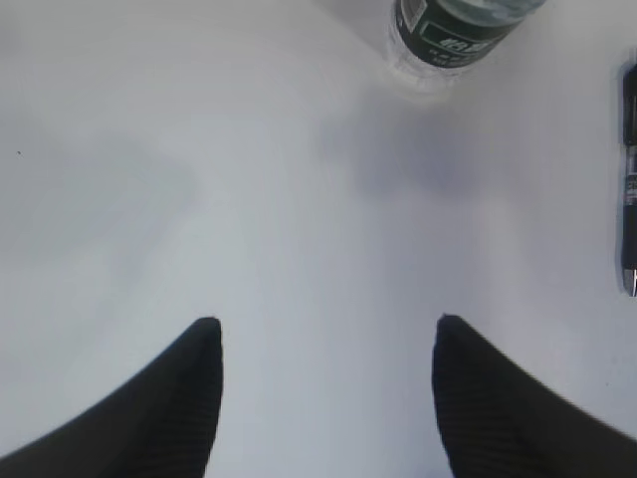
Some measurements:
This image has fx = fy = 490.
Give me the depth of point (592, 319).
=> 28.2 cm.
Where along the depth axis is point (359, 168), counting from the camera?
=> 27.5 cm.
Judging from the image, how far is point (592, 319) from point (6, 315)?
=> 32.3 cm.
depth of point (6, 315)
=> 26.3 cm.
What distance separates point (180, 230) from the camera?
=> 26.9 cm.
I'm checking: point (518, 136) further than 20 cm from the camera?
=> Yes.
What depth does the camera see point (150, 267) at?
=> 26.8 cm.
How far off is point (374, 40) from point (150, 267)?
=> 17.7 cm.
